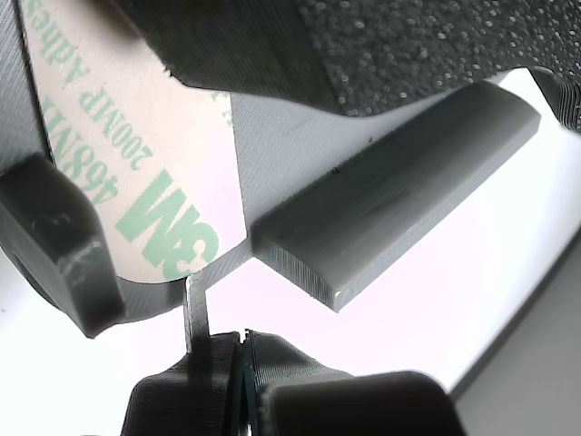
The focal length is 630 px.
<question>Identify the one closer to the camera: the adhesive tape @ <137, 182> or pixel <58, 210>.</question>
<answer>Comparing the adhesive tape @ <137, 182> and pixel <58, 210>, the smaller distance from the camera belongs to pixel <58, 210>.</answer>
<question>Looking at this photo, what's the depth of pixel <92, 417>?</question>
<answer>Pixel <92, 417> is at a depth of 181mm.</answer>
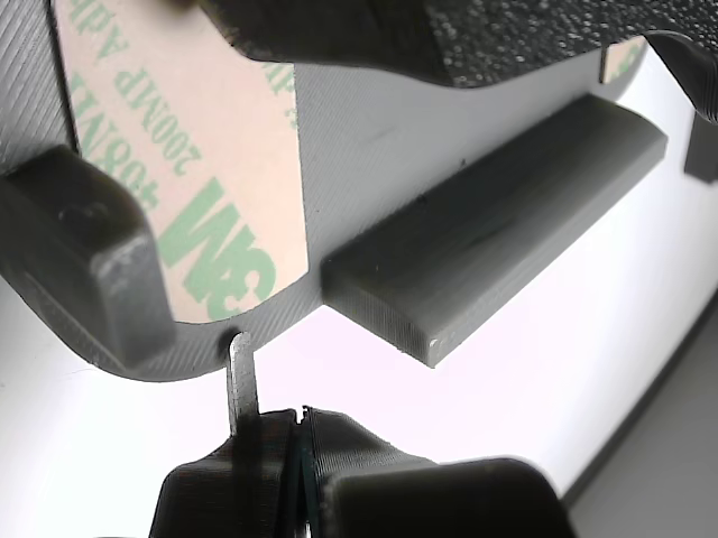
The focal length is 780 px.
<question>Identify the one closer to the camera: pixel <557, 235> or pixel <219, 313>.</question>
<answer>Comparing pixel <557, 235> and pixel <219, 313>, the smaller distance from the camera belongs to pixel <219, 313>.</answer>
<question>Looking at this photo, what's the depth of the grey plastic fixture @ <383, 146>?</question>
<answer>The grey plastic fixture @ <383, 146> is at a depth of 115mm.</answer>
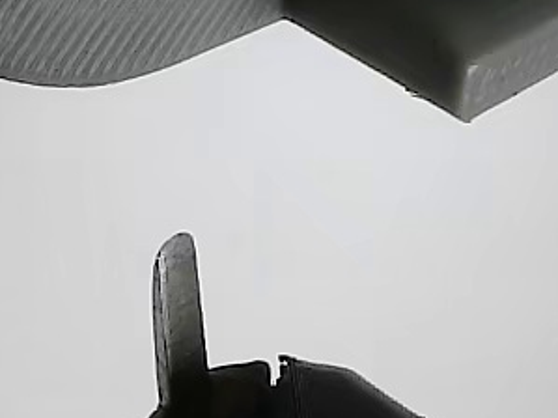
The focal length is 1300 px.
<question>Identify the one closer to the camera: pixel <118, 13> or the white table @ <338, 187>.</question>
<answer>Comparing pixel <118, 13> and the white table @ <338, 187>, the smaller distance from the camera belongs to pixel <118, 13>.</answer>
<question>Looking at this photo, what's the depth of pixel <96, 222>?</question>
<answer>Pixel <96, 222> is at a depth of 184mm.</answer>
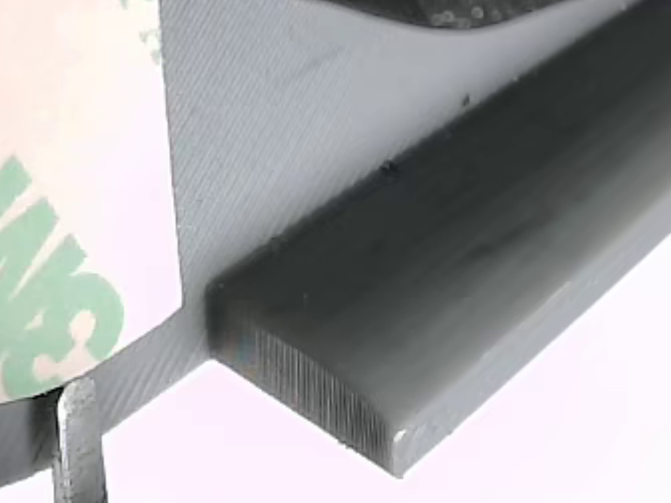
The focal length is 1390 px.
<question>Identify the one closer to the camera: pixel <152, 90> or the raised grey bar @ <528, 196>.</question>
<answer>Comparing pixel <152, 90> and the raised grey bar @ <528, 196>, the smaller distance from the camera belongs to pixel <152, 90>.</answer>
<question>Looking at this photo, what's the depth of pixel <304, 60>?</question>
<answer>Pixel <304, 60> is at a depth of 112mm.</answer>
